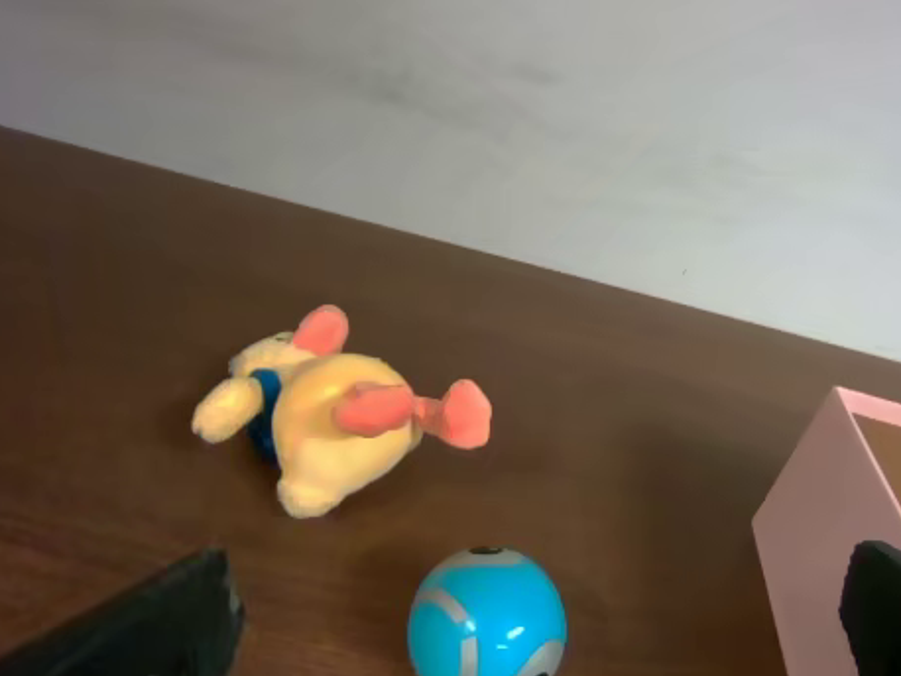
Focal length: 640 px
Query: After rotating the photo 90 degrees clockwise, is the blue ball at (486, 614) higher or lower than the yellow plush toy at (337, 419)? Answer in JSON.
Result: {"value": "lower"}
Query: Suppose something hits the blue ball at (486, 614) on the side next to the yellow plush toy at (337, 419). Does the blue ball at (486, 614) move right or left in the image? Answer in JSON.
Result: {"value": "right"}
